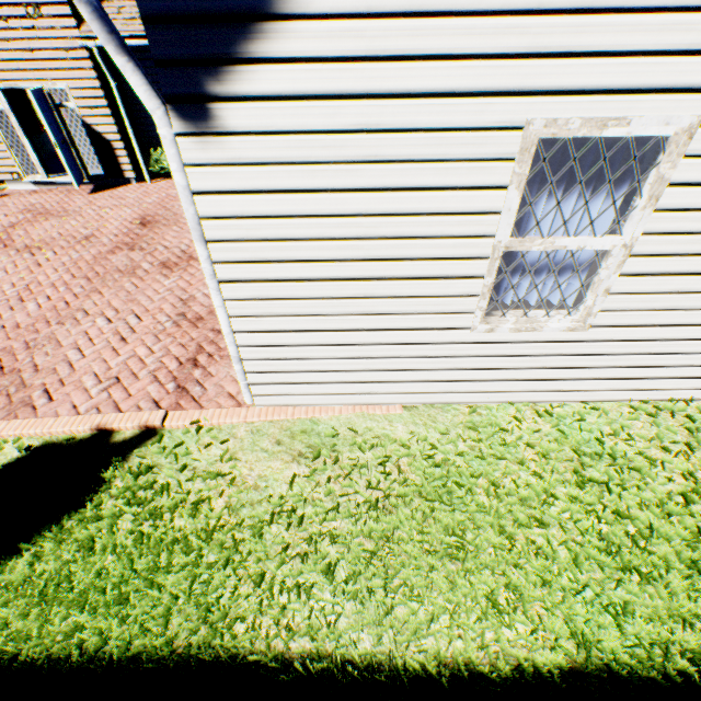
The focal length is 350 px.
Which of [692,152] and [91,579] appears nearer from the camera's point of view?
[692,152]

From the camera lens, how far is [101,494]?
3.06 metres

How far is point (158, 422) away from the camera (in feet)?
12.0

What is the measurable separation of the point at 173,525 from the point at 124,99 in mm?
12243

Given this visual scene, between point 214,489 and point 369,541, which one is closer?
point 369,541

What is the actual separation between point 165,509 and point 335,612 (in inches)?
64.5

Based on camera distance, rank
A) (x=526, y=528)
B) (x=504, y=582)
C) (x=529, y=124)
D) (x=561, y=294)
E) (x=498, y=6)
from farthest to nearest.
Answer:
1. (x=561, y=294)
2. (x=526, y=528)
3. (x=504, y=582)
4. (x=529, y=124)
5. (x=498, y=6)

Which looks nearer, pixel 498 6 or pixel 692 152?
pixel 498 6

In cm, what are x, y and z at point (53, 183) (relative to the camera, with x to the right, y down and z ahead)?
(-902, -507, 1063)

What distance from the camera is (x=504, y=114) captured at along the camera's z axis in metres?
2.05

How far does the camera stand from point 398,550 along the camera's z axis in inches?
99.7

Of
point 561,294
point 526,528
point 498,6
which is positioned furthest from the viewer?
point 561,294

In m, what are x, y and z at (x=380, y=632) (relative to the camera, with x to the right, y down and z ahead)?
(0.19, 1.75, 2.17)

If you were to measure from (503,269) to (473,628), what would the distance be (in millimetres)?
2666

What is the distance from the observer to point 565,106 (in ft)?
6.64

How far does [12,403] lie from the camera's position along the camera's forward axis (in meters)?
4.04

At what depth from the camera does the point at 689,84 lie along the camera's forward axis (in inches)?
77.2

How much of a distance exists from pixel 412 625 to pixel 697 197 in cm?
338

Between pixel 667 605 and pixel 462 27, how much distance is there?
3.60 m

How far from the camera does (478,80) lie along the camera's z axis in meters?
1.94

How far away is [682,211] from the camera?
7.95 ft

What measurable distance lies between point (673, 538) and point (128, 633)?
3789 millimetres

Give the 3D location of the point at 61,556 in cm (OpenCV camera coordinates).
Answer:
(-221, 158, 268)
